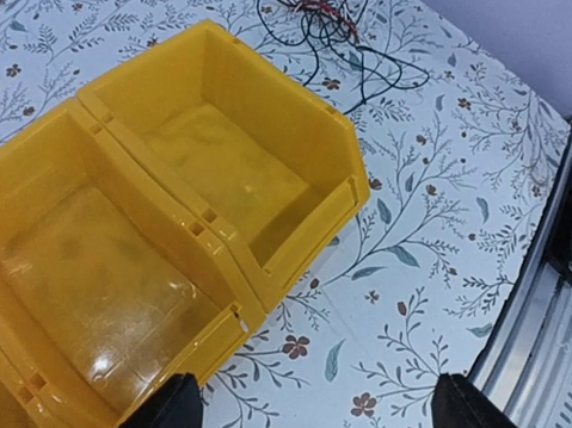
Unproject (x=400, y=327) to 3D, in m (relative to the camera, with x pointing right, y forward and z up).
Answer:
(0.084, 0.288, -0.086)

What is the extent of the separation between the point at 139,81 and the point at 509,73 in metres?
0.478

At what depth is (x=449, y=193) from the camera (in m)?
0.355

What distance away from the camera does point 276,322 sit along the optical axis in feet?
0.892

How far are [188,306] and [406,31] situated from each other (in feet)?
1.350

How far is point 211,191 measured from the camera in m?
0.303

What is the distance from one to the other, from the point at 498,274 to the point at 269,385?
22.1 centimetres

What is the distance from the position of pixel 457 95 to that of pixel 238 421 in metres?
0.398

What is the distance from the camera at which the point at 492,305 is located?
12.26 inches

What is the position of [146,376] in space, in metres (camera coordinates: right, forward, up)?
(-0.089, 0.235, -0.103)

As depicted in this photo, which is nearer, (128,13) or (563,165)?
(128,13)

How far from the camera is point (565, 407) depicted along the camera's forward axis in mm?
278

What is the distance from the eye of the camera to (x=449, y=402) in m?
0.084

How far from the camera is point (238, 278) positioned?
0.217 meters

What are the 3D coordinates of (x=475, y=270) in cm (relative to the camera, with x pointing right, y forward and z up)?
(16.3, 32.4, -5.0)

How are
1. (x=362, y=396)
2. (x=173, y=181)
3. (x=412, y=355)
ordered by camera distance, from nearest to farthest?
(x=173, y=181) < (x=362, y=396) < (x=412, y=355)

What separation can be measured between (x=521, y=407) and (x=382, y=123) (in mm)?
289

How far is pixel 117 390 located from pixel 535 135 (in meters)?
0.506

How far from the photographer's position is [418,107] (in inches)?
15.70

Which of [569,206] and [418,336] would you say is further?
[569,206]

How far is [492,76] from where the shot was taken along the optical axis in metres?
0.462

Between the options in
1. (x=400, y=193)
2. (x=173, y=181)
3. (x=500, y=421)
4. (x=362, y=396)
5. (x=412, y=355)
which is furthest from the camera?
(x=400, y=193)

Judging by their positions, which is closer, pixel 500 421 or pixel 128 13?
pixel 500 421
